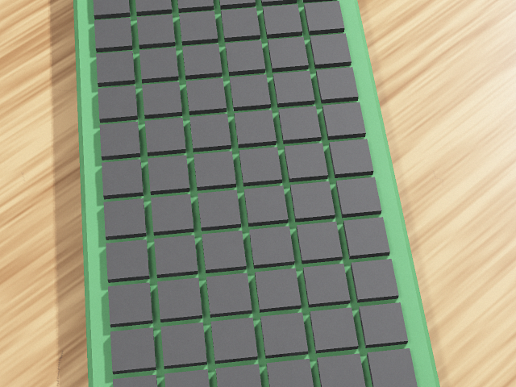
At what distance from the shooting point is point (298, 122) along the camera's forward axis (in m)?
0.460

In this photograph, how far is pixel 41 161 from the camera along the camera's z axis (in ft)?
1.536

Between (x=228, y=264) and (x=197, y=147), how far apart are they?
0.056 metres

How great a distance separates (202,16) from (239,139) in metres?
0.069

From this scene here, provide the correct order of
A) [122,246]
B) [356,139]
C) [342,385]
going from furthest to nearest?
[356,139], [122,246], [342,385]

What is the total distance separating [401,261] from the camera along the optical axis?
0.430m

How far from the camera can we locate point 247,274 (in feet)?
1.387

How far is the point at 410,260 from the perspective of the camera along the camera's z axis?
0.431m

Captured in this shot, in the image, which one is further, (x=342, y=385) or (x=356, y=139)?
(x=356, y=139)

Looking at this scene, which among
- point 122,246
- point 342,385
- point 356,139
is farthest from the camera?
point 356,139

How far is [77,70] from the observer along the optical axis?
47.8cm

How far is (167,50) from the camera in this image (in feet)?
1.571

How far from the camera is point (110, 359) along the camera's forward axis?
1.335 feet

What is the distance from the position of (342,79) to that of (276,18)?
44 millimetres

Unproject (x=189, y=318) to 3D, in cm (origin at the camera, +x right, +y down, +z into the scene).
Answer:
(-2.6, 4.8, 41.5)

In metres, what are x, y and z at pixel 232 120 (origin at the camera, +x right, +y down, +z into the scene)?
(-0.011, -0.031, 0.464)

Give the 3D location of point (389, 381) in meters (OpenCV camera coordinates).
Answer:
(0.049, 0.069, 0.401)

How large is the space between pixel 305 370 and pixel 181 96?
137 millimetres

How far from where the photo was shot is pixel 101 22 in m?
0.487

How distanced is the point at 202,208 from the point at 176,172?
2.0 cm

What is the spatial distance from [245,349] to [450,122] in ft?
0.485
